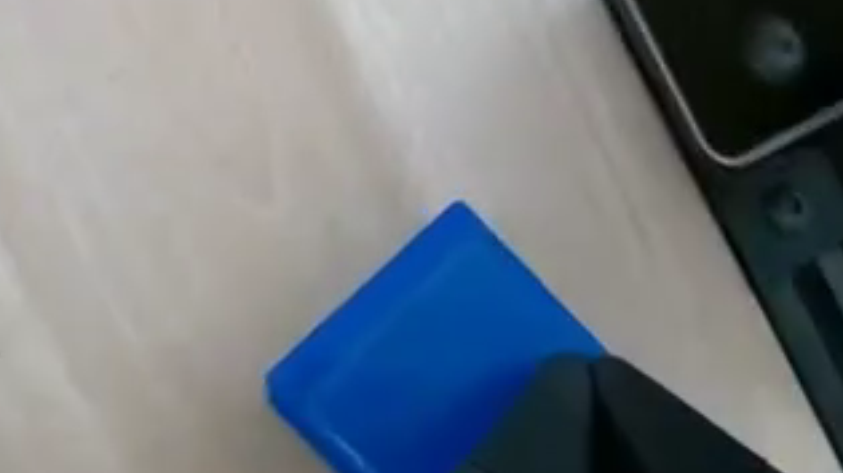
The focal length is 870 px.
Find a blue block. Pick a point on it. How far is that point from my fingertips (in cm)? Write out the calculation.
Where the fingertips would meet: pixel (580, 384), depth ≈ 11.0 cm
Blue block: pixel (400, 372), depth ≈ 10.3 cm
Forward = object depth − fingertip depth = 10.3 − 11.0 = -0.7 cm
Right of the fingertips ≈ -2.2 cm
Down from the fingertips ≈ -0.2 cm
Straight-line distance = √(forward² + right² + down²) = √((-0.7)² + (-2.2)² + (-0.2)²) = 2.3 cm
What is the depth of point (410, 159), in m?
0.121
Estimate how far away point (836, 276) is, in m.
0.135
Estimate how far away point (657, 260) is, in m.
0.129
